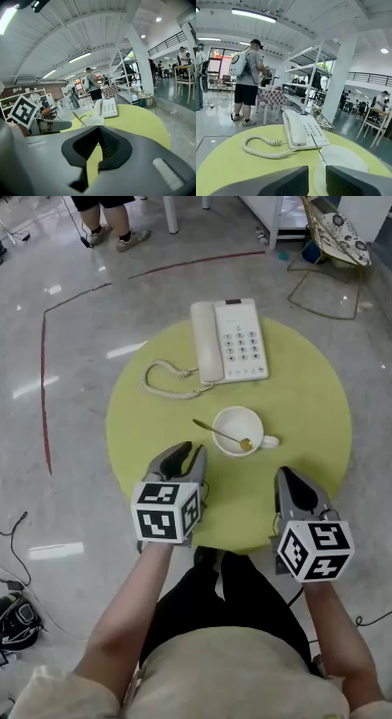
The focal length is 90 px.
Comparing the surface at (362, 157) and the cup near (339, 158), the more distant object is the surface at (362, 157).
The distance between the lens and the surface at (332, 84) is 1.8 m.
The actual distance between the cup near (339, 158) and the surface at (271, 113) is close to 2.8 m.
